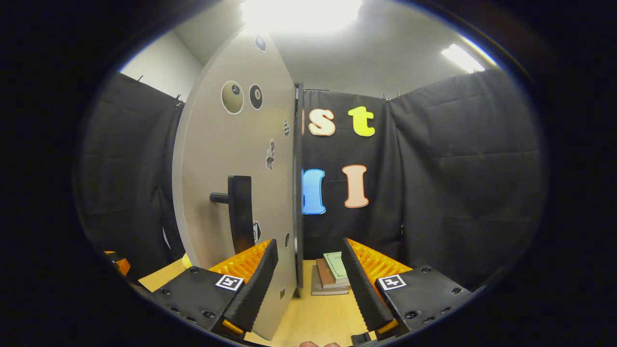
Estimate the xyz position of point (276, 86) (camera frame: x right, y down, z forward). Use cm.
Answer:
(-7.8, -24.5, 29.9)

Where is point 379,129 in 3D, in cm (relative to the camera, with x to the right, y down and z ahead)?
(51.5, -39.5, 100.2)

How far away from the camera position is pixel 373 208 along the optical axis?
3.078 ft

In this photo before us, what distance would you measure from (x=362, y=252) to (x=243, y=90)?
273 mm

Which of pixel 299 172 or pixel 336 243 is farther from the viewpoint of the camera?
pixel 336 243

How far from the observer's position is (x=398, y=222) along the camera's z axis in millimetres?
836

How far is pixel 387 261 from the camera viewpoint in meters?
0.09

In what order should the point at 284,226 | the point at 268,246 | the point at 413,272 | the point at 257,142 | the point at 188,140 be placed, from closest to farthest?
1. the point at 413,272
2. the point at 188,140
3. the point at 268,246
4. the point at 257,142
5. the point at 284,226

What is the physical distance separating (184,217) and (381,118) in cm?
125.1

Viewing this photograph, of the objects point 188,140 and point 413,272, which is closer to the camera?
point 413,272

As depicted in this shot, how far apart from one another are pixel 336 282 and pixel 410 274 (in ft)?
2.02

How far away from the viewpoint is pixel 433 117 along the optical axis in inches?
24.35

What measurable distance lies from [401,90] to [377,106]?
1.198 feet

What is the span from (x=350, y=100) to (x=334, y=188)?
2.531ft

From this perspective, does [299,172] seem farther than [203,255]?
Yes

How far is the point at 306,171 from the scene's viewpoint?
92.3cm

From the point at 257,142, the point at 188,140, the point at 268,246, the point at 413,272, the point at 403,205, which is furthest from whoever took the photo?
the point at 403,205

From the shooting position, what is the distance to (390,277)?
0.07 m

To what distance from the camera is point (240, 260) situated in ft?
0.32

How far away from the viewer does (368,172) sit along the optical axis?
0.97 meters

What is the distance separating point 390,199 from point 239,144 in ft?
3.16

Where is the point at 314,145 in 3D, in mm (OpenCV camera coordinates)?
(28, -228, 953)

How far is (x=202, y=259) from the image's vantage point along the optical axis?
4.12 inches
